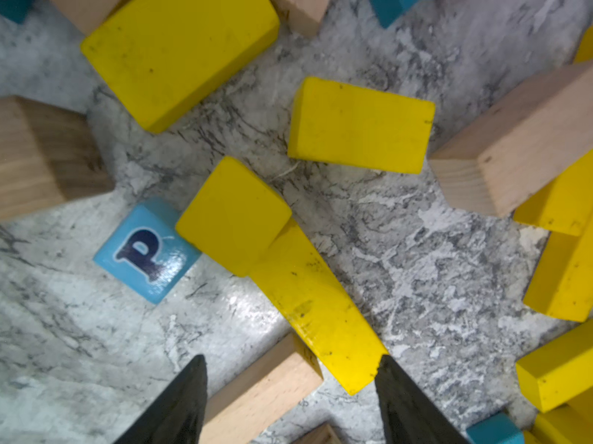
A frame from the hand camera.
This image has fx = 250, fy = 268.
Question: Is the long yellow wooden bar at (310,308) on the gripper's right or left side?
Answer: Right.

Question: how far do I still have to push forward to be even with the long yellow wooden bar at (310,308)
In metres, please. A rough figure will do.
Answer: Roughly 0.02 metres.

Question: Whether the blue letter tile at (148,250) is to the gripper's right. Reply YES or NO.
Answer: NO

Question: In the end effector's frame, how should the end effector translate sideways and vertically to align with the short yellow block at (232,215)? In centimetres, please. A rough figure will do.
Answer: Go 2 centimetres left and 5 centimetres up.

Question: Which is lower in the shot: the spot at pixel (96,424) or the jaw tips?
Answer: In the shot, the spot at pixel (96,424) appears lower than the jaw tips.

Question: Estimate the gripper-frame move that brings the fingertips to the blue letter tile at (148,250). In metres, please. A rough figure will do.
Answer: You'd move 0.05 metres left, 0.04 metres up and 0.02 metres forward.

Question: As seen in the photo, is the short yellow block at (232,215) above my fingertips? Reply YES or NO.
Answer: YES.

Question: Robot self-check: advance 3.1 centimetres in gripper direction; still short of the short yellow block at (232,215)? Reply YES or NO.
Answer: NO

